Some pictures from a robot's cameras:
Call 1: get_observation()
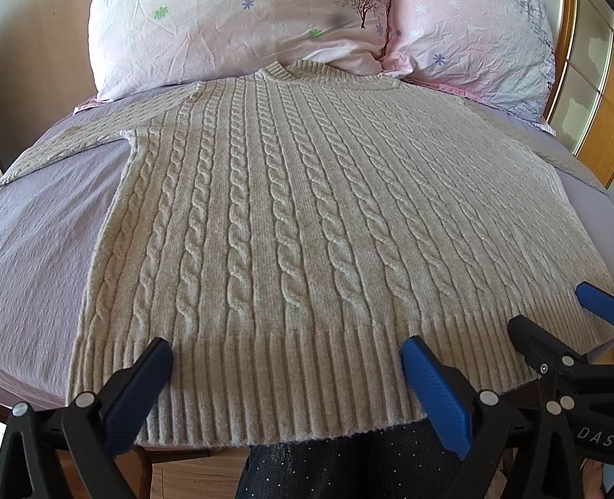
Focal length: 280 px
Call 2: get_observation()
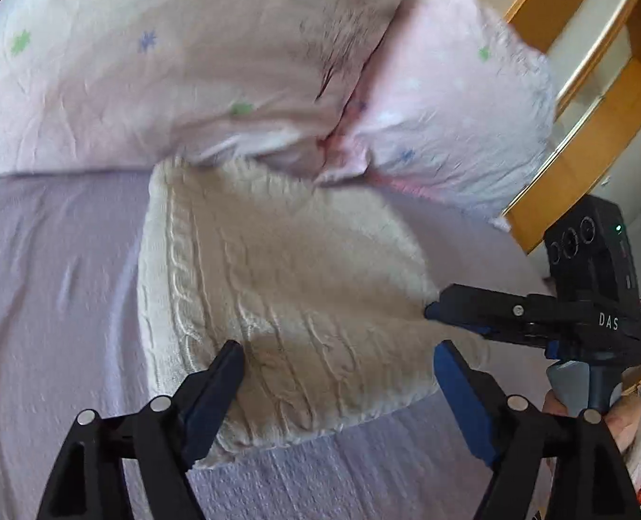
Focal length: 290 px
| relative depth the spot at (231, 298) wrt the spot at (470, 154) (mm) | -246 |
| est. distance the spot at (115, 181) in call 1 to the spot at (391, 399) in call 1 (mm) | 259 |
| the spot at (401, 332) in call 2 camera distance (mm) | 161 |
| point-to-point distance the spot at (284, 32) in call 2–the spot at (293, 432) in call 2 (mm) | 311 |
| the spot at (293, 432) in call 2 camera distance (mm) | 115 |
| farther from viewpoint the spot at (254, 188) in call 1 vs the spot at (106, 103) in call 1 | spot at (106, 103) in call 1 |
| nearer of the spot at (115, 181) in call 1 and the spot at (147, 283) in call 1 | spot at (147, 283) in call 1 |
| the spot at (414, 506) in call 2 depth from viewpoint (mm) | 145 |
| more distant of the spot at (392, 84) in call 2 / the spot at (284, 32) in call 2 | spot at (392, 84) in call 2 |
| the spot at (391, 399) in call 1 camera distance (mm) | 100 |
